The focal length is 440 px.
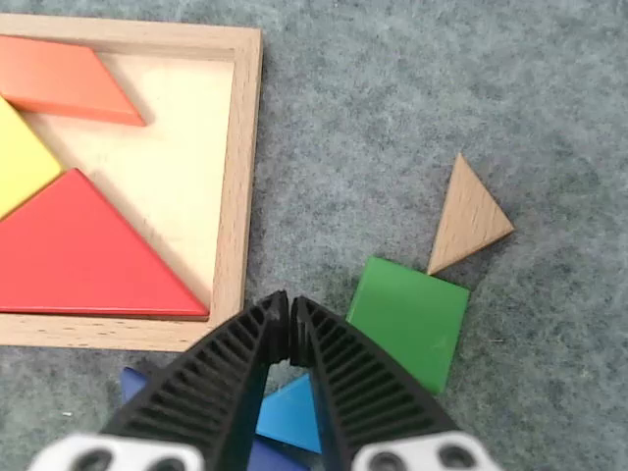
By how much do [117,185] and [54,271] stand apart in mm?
37

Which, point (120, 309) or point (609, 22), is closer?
point (120, 309)

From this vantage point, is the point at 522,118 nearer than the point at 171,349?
No

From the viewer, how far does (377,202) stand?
0.168m

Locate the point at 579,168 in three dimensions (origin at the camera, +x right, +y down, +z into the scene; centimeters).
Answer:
(10.4, -2.4, 17.2)

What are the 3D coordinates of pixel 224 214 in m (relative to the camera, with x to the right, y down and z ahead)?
(-0.030, -0.006, 0.157)

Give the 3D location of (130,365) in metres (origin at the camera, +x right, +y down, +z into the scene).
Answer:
(-0.060, 0.045, 0.151)

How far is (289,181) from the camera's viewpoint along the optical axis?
0.559ft

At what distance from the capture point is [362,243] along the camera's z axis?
16.4 centimetres

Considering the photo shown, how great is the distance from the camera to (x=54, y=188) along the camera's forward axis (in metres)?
0.153

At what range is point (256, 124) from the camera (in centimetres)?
17.1

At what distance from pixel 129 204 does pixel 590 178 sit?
17.3 centimetres

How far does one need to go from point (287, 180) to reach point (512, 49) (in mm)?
109

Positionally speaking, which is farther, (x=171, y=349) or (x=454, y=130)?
(x=454, y=130)

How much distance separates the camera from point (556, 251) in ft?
0.537

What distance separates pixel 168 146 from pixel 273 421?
0.342 ft

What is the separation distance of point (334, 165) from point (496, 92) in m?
0.073

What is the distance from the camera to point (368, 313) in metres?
0.147

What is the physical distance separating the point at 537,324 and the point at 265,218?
10.4 centimetres

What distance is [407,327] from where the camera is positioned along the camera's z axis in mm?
145

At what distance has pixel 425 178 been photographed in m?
0.171
